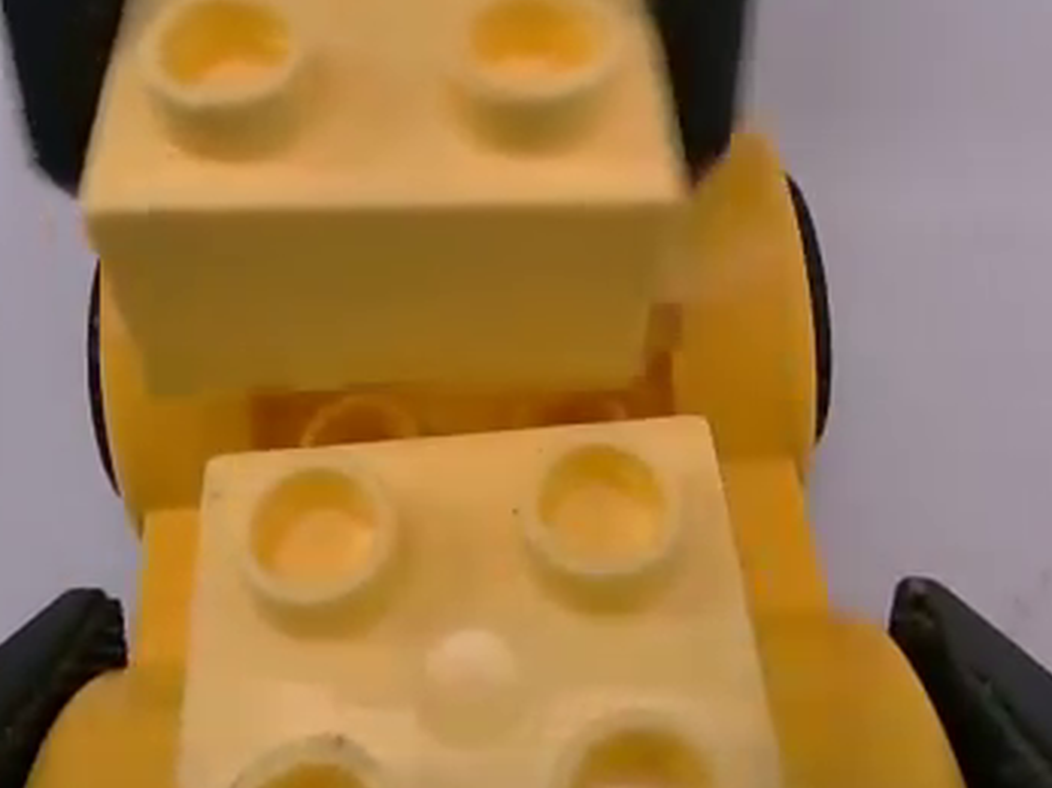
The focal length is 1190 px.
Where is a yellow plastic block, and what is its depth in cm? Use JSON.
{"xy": [477, 713], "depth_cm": 6.4}
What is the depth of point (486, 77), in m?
0.066
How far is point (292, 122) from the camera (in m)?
0.066
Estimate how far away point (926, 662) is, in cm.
8.0
